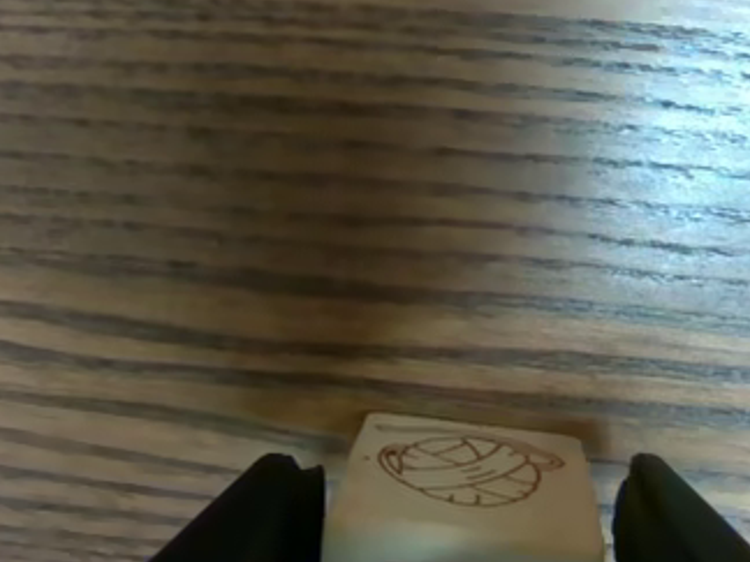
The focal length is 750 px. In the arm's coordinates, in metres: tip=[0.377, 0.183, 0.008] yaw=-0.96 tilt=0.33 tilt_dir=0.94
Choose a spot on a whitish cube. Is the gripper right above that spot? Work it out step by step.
Whitish cube: pixel (464, 475)
Where the gripper would land: (434, 498)
Gap right in the picture ~ 0.004 m
Gap up in the picture ~ 0.004 m
Picture right, in the arm's axes = (cos(yaw), sin(yaw)) = (cos(-0.96), sin(-0.96)) = (0.574, -0.819)
Picture up, in the arm's axes = (-sin(yaw), cos(yaw)) = (0.819, 0.574)
Move = gap right * picture right + gap up * picture up = 0.004 * (0.574, -0.819) + 0.004 * (0.819, 0.574) = (0.006, -0.001) m
Goal = tip + move = (0.377, 0.183) + (0.006, -0.001) = (0.383, 0.182) m
Distance to move = sqrt(0.006**2 + (-0.001)**2) = 0.006 m
Lined up (within 0.02 m)? 0.006 < 0.02, so yes
